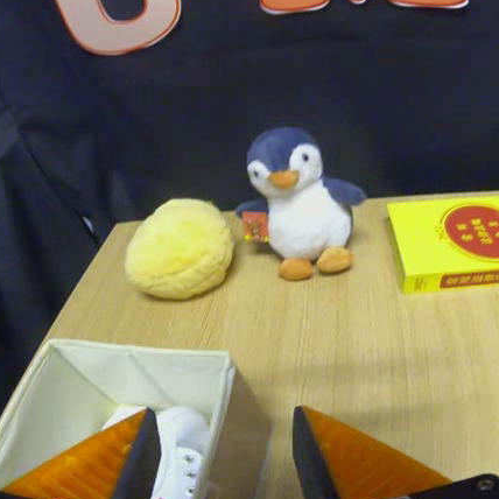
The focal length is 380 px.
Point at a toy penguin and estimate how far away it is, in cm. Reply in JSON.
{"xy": [301, 204], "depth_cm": 50.2}
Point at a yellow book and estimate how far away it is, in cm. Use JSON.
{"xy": [476, 241], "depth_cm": 45.2}
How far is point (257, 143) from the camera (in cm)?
49.4
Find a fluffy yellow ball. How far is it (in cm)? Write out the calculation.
Position in the image: (178, 247)
Edges: (132, 238), (232, 261)
Size in pixels = √((232 − 132)² + (261 − 238)²) = 103 px
Actual size ≈ 14.8 cm
Distance from the camera = focal length × actual size / size in pixels = 380 × 14.8 / 103 = 54.6 cm
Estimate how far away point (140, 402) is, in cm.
38.4
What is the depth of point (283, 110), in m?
0.671
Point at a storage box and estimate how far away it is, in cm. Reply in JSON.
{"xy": [70, 373], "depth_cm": 34.2}
